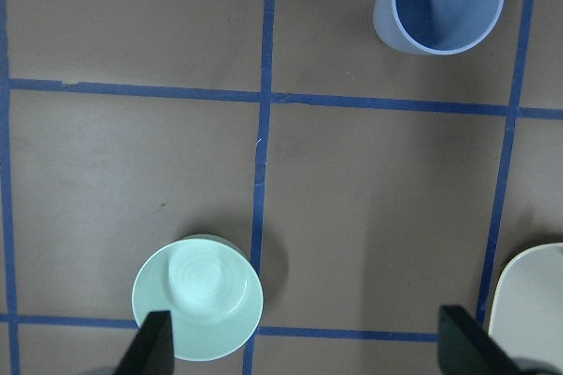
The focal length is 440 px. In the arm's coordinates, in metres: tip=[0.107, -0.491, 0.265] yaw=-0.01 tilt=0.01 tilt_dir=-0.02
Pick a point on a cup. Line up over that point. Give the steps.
Cup: at (439, 5)
Going straight down, the gripper lands at: (280, 188)
Error right in the image: about 0.144 m
Error up in the image: about 0.166 m
Image right, in the arm's axes = (cos(yaw), sin(yaw)) = (cos(-0.01), sin(-0.01)) = (1.000, -0.010)
Image up, in the arm's axes = (-sin(yaw), cos(yaw)) = (0.010, 1.000)
Move = error right * image right + error up * image up = 0.144 * (1.000, -0.010) + 0.166 * (0.010, 1.000) = (0.146, 0.165) m
New position = tip + move = (0.107, -0.491) + (0.146, 0.165) = (0.253, -0.326) m
Distance to move = sqrt(0.146^2 + 0.165^2) = 0.220 m
Lined up already (within 0.02 m)? 0.220 >= 0.02, so no
